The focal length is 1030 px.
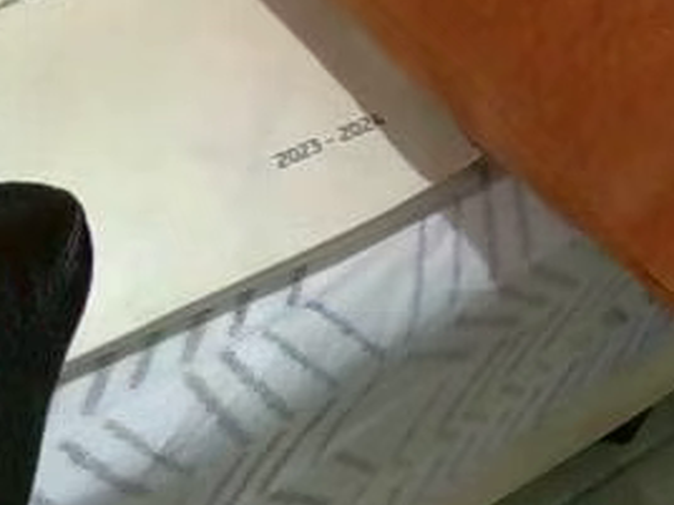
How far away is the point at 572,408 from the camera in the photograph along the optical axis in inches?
18.96

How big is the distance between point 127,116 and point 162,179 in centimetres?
2.6

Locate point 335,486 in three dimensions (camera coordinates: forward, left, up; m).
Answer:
(0.363, 0.000, -0.080)

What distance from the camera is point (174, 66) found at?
1.084 feet

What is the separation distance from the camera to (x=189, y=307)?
0.982 ft

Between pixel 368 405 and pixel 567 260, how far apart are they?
79mm

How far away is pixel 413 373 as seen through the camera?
1.074 ft

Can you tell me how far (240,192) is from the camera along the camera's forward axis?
312 mm

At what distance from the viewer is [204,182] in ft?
1.027

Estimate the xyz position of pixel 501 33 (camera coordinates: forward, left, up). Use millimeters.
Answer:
(241, -40, 52)

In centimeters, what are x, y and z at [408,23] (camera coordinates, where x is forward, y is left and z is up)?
(25.7, -1.8, 5.9)

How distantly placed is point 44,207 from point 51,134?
0.237 m

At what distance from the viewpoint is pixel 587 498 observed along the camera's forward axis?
0.743m

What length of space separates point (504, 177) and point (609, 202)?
96 millimetres

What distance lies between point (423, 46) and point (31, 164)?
133 mm

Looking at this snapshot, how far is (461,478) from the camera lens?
0.457 metres

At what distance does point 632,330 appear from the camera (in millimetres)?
428

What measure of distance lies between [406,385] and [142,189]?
0.104 meters
